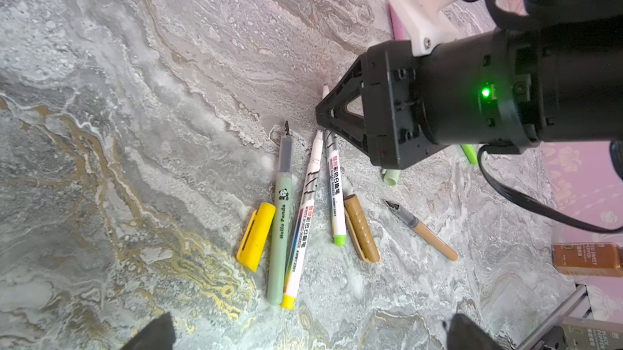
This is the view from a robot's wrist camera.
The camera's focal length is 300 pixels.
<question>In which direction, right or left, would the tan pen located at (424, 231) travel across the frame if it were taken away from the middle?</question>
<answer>Right</answer>
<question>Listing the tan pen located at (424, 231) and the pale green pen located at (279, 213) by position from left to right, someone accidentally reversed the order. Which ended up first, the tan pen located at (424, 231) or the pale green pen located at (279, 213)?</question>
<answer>The tan pen</answer>
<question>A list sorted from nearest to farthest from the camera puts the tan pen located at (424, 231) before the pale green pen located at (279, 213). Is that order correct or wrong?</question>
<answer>Wrong</answer>
